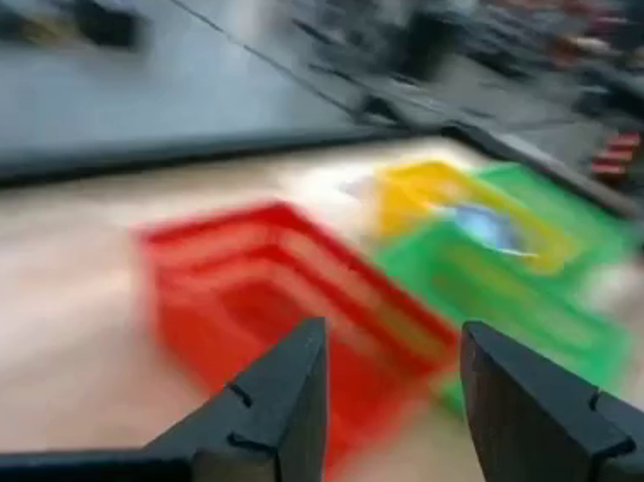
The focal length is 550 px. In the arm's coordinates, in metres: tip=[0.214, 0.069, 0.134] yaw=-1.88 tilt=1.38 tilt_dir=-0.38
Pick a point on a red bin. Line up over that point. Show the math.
Red bin: at (270, 300)
Going straight down, the gripper lands: below the image
Offset right in the image ≈ -0.011 m
Offset up in the image ≈ 0.216 m
Image right, in the arm's axes = (cos(yaw), sin(yaw)) = (cos(-1.88), sin(-1.88)) = (-0.304, -0.953)
Image up, in the arm's axes = (-sin(yaw), cos(yaw)) = (0.953, -0.304)
Move = offset right · image right + offset up · image up = -0.011 · (-0.304, -0.953) + 0.216 · (0.953, -0.304) = (0.209, -0.055) m
Target = tip + move = (0.214, 0.069) + (0.209, -0.055) = (0.423, 0.014) m
Length of the move = √(0.209² + (-0.055)²) = 0.216 m
Already lined up (within 0.02 m)? 0.216 ≥ 0.02, so no
